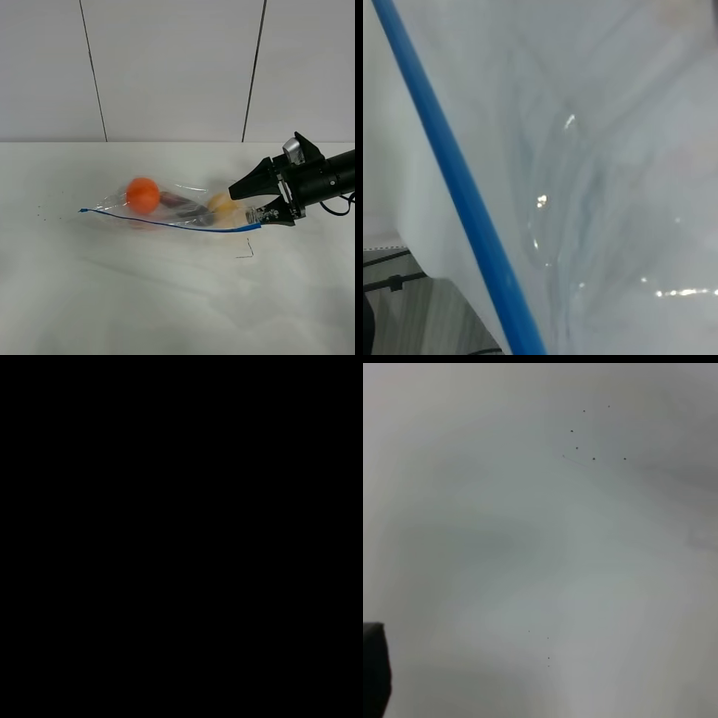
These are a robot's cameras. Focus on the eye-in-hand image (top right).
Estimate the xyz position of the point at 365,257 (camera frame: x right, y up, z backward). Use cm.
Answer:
(-55.8, -25.7, -206.2)

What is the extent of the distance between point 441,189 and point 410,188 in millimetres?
73

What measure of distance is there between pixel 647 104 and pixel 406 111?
31.9 cm

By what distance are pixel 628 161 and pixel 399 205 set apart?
0.330 m

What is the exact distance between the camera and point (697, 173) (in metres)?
0.293

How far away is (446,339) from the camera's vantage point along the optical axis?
6.718ft

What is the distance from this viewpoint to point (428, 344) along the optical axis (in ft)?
7.104

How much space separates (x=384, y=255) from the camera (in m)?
2.031

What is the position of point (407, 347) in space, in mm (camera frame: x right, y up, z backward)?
(-475, -612, -2328)

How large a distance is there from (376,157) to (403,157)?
0.081 meters

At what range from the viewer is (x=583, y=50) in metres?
0.367

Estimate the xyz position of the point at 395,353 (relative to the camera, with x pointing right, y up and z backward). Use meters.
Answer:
(-0.549, -0.664, -2.447)

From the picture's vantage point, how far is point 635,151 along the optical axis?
321mm

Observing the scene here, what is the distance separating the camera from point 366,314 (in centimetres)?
58.0

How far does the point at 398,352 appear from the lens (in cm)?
241.3

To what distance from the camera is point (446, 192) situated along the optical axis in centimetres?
51.2
